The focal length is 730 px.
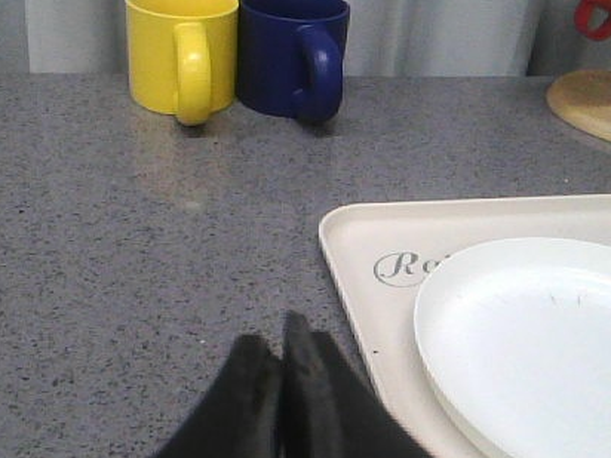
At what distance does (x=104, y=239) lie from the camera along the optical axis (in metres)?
0.424

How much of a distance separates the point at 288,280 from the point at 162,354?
0.088m

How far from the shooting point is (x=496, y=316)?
0.390 m

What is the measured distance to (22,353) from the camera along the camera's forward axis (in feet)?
1.115

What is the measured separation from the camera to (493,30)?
66.9 cm

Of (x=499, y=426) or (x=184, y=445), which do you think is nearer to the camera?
(x=184, y=445)

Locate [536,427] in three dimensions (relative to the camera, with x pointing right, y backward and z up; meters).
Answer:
(0.102, -0.328, -0.088)

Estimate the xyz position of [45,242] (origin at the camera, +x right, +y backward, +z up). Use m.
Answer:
(-0.150, -0.416, -0.008)

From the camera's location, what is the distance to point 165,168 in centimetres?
50.0

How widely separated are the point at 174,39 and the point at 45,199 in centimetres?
15.6

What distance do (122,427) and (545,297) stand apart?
0.237 m

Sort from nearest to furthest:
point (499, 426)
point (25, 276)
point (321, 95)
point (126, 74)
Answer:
point (499, 426) < point (25, 276) < point (321, 95) < point (126, 74)

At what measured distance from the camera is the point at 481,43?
675 mm

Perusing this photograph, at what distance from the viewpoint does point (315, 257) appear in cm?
42.7

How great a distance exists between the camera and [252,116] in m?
0.582

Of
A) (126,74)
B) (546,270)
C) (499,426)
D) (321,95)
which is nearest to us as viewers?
(499,426)

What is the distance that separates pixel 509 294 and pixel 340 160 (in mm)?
174

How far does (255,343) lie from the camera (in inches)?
4.34

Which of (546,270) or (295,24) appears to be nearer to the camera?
(546,270)

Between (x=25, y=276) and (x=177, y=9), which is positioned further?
(x=177, y=9)

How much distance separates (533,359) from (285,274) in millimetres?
136

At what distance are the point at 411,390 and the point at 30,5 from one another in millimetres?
455

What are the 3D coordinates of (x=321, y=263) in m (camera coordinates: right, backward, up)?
(0.009, -0.423, -0.020)
